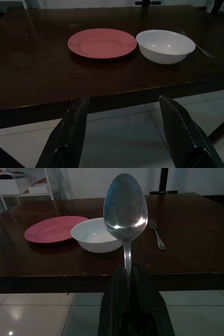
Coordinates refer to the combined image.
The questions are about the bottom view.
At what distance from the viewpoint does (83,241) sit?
31.4cm

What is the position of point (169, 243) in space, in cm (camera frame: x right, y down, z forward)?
(15.0, -2.2, 37.9)

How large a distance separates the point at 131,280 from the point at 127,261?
1.8 centimetres

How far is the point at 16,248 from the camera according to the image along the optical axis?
39.8 cm

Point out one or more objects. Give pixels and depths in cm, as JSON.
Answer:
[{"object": "spoon", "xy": [125, 210], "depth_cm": 12.8}]

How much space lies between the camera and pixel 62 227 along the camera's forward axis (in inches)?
19.38

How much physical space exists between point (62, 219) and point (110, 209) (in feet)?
1.473

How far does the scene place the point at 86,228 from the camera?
39.5 centimetres

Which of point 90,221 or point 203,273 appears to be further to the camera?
point 90,221

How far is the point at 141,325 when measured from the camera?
0.068m

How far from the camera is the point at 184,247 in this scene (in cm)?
36.0

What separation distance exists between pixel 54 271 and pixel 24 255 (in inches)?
4.75

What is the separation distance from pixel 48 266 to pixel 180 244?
1.071 feet

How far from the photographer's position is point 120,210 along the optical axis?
129 mm

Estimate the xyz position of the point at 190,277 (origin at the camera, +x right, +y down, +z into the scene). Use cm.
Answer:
(15.1, 5.0, 28.2)

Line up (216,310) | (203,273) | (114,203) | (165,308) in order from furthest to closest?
(216,310)
(203,273)
(114,203)
(165,308)

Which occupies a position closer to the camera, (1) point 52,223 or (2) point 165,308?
(2) point 165,308

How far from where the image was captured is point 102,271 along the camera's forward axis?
0.294 metres
